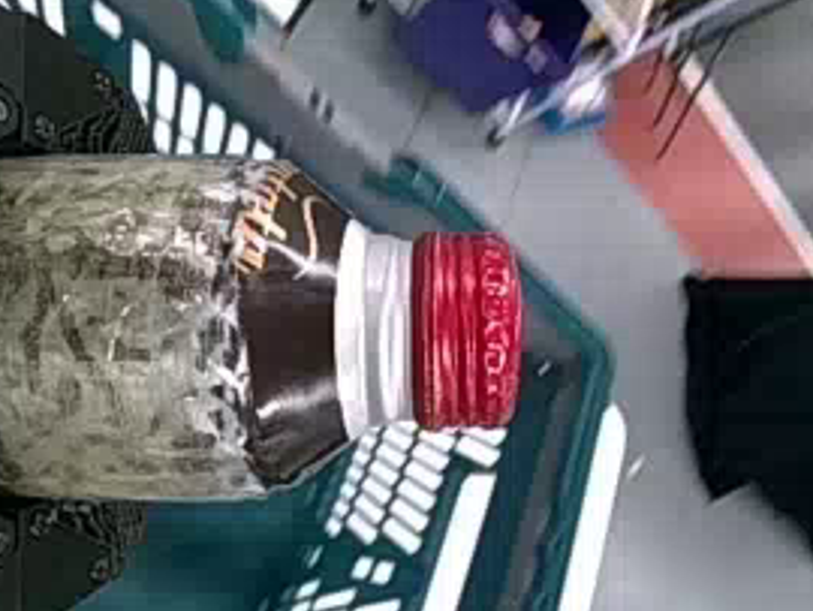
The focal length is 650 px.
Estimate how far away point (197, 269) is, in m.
0.12
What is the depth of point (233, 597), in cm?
47.1
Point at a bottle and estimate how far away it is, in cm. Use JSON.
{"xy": [146, 326], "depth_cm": 11.7}
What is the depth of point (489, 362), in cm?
12.6
